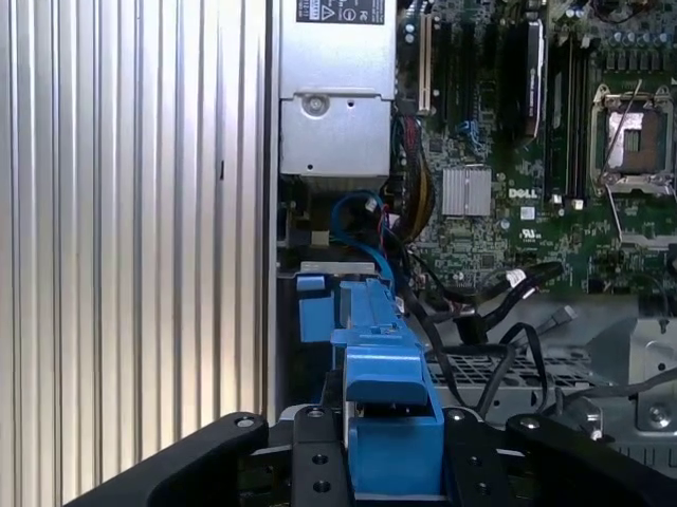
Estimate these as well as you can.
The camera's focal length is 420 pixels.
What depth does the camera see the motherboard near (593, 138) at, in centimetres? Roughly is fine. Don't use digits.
thirty-eight centimetres

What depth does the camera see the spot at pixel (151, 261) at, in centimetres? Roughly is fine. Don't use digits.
forty-one centimetres

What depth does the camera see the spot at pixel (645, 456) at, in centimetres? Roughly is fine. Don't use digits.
thirty-one centimetres

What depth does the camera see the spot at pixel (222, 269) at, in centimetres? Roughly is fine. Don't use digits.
forty-one centimetres

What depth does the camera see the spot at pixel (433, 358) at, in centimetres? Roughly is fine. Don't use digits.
thirty-seven centimetres

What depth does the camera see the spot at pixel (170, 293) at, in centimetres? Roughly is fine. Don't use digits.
forty-one centimetres

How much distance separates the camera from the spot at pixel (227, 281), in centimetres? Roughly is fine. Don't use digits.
forty-one centimetres

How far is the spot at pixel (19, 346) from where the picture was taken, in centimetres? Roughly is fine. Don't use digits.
forty-one centimetres

